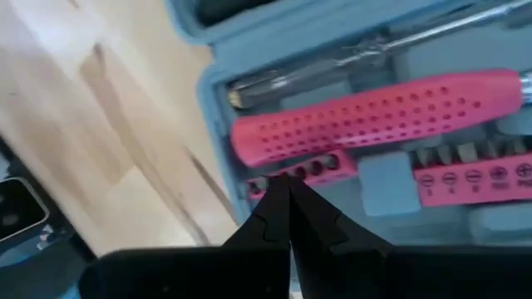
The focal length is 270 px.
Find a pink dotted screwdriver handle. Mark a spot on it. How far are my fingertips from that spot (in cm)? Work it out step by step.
Where the fingertips would meet: at (291, 196), depth ≈ 10.9 cm
Pink dotted screwdriver handle: at (374, 116), depth ≈ 9.8 cm
Forward = object depth − fingertip depth = 9.8 − 10.9 = -1.1 cm
Right of the fingertips ≈ 2.9 cm
Down from the fingertips ≈ -3.1 cm
Total distance = √(forward² + right² + down²) = √((-1.1)² + 2.9² + (-3.1)²) = 4.4 cm
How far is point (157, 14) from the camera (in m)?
0.151
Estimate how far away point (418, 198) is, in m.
0.104
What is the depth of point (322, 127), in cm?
10.4
